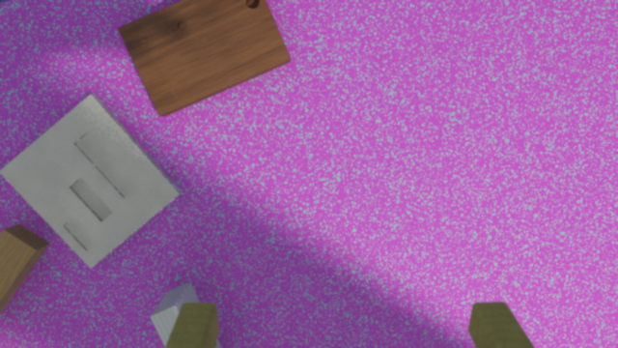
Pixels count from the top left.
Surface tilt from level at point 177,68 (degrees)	0
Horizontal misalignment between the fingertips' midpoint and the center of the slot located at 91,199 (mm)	194
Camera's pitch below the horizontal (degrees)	83
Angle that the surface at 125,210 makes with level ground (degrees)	0
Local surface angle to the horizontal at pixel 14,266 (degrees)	0
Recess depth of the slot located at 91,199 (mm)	5
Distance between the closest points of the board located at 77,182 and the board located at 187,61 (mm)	35
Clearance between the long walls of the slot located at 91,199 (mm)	15
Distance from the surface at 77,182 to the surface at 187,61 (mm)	154
